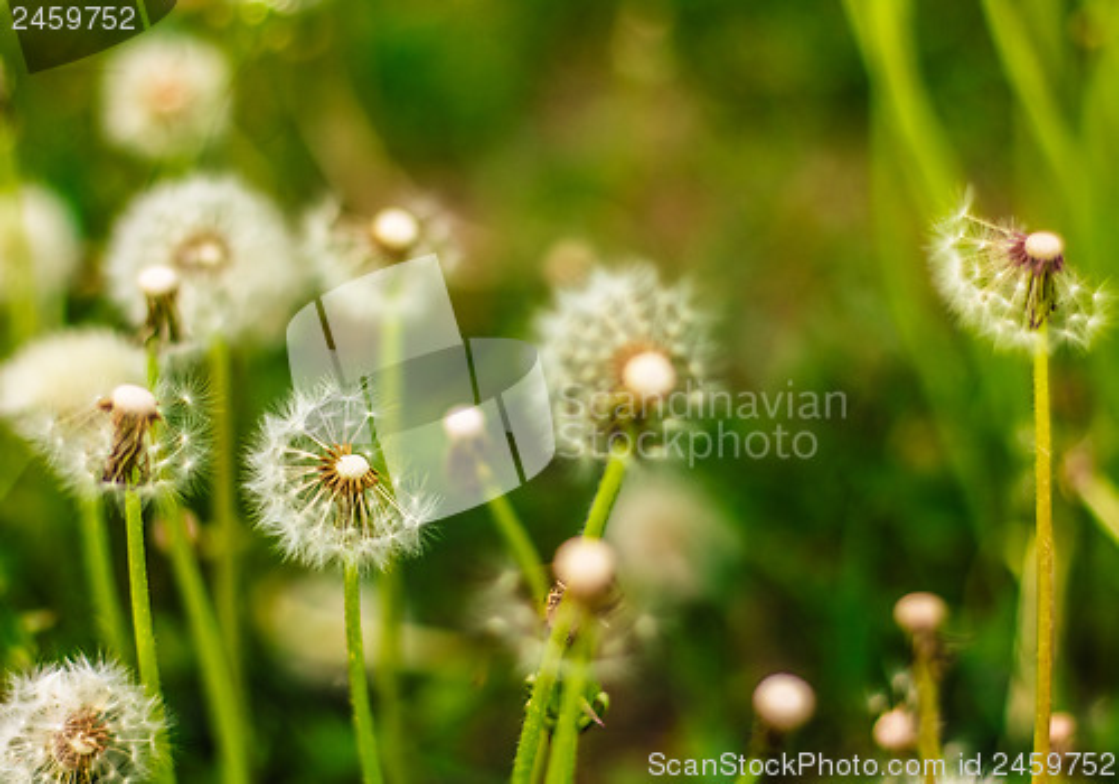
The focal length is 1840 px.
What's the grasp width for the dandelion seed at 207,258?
1.8 inches
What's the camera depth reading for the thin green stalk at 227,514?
16.1 inches
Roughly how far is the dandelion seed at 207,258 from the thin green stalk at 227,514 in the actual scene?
2.4 inches
